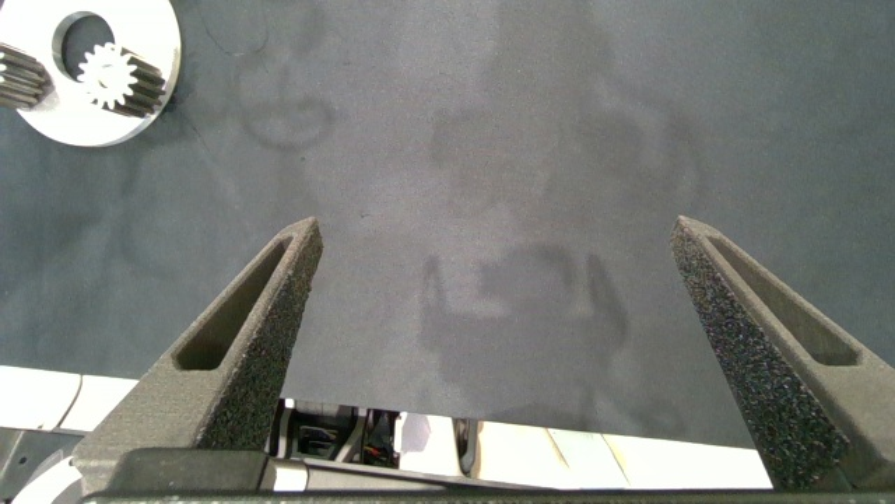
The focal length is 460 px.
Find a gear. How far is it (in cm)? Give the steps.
Pixel: (122, 81)
Opposite edges: (107, 109), (134, 55)
Size in pixels = √((134 - 107)² + (109 - 55)²) = 60 px
Actual size ≈ 4.0 cm
Distance from the camera = focal length · actual size / size in pixels = 460 · 4.0 / 60 = 30.7 cm
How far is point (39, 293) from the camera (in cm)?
33.7
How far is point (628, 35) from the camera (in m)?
0.284
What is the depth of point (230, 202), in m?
0.318
